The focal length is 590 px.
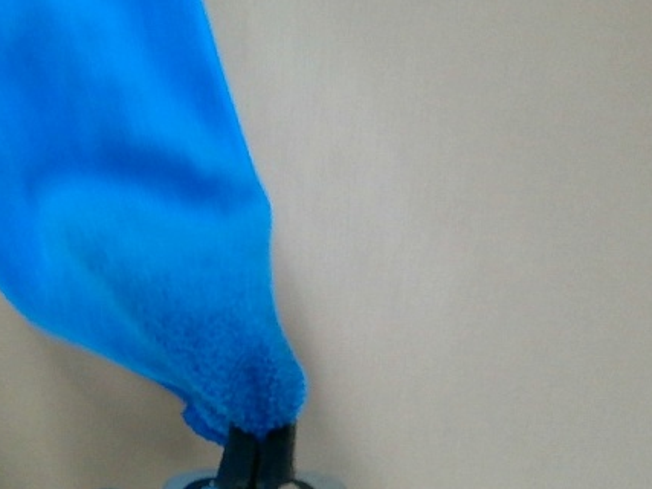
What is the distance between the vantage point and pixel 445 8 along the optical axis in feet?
0.898

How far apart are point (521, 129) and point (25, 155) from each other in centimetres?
21.5

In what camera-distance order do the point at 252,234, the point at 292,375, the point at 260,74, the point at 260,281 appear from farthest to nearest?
the point at 260,74
the point at 252,234
the point at 260,281
the point at 292,375

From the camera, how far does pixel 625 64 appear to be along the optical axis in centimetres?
28.1

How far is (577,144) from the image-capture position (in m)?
0.279

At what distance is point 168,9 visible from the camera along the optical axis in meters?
0.233

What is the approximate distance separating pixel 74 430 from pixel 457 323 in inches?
7.14

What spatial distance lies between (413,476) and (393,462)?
0.011 metres

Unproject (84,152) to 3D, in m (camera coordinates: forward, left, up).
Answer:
(0.221, 0.092, 0.035)

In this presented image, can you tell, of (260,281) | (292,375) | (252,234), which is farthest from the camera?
(252,234)

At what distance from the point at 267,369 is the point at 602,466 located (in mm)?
205

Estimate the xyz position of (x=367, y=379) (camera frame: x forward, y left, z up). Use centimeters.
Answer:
(27.4, -1.9, -6.2)

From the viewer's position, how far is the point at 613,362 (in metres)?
0.282

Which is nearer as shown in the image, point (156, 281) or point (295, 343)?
point (156, 281)

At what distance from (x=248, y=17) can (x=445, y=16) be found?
9.1 cm

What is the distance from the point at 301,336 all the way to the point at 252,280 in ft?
0.252

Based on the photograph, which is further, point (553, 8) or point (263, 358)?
point (553, 8)

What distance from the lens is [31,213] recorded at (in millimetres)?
219

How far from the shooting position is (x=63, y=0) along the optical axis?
0.727 ft

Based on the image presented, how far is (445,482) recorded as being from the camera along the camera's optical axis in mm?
277

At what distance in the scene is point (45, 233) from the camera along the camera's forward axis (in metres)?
0.217

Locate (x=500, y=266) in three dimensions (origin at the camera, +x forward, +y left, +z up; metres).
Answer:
(0.277, -0.081, -0.010)

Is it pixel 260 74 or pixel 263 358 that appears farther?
pixel 260 74
